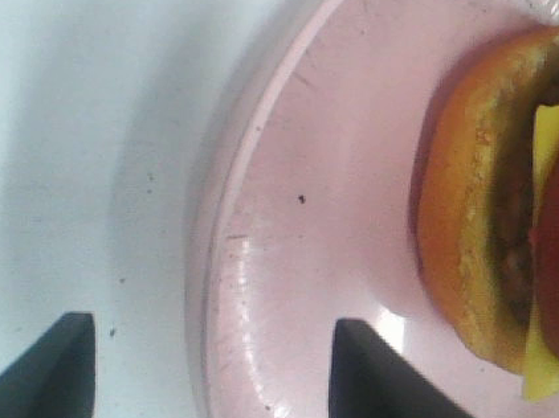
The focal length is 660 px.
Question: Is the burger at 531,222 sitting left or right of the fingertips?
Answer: right

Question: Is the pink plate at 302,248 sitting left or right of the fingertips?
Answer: right

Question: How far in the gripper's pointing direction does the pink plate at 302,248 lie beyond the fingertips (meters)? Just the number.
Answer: 0.055

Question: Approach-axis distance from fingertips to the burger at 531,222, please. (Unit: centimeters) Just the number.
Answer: 4.7

